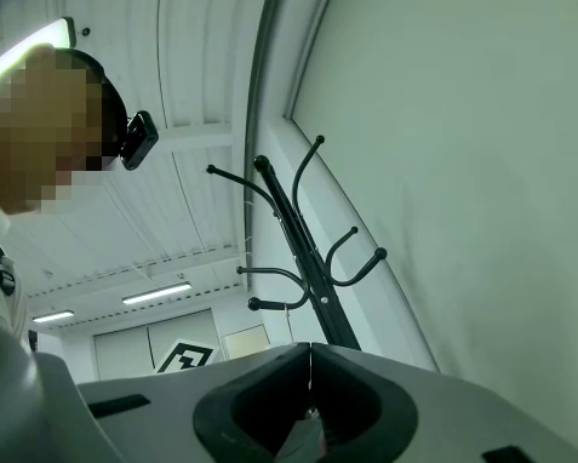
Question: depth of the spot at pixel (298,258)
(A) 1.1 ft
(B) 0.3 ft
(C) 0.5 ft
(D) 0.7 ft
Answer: A

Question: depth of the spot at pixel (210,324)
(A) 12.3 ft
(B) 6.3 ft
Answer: A

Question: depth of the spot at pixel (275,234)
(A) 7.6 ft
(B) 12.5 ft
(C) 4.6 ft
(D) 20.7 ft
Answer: C

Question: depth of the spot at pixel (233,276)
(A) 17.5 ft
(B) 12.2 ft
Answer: B

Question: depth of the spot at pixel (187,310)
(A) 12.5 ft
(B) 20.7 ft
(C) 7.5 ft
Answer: A

